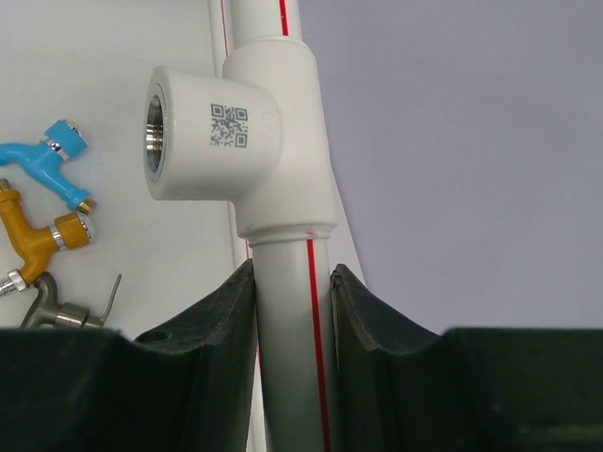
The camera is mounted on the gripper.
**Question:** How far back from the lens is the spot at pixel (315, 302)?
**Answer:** ~11.6 cm

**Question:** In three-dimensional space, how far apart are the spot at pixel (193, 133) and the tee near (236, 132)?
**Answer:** ~1.1 cm

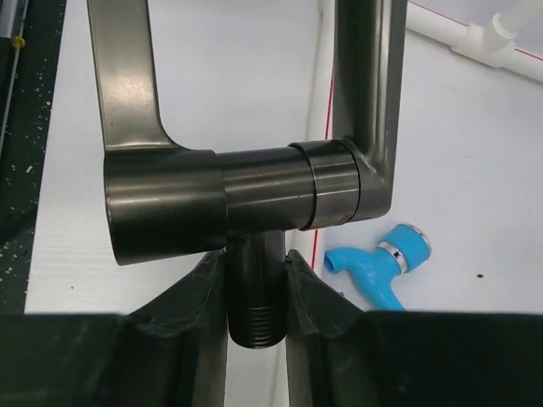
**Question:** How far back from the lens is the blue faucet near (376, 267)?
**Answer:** ~29.9 cm

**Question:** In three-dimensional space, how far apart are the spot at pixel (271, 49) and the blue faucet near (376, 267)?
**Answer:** ~23.4 cm

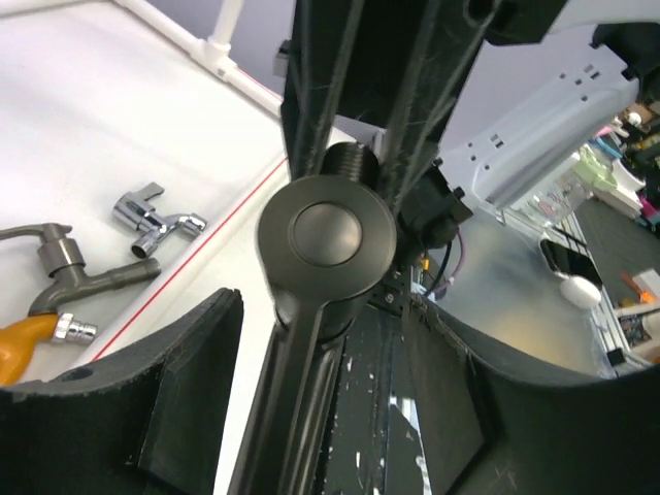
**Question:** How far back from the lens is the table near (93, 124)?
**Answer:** ~46.1 cm

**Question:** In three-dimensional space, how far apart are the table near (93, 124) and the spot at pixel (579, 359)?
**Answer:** ~78.8 cm

